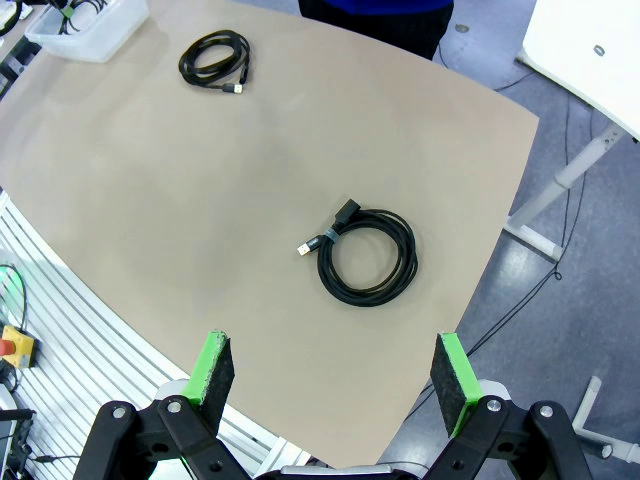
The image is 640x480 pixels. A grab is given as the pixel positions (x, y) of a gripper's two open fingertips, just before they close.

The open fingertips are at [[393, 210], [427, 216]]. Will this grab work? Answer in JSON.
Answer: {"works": false, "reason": "misses"}

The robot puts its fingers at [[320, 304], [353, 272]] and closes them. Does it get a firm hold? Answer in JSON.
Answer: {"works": true}

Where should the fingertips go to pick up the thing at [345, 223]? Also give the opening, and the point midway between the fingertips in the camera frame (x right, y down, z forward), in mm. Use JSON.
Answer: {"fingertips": [[387, 260], [423, 265]], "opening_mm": 46, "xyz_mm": [104, 18, 443]}

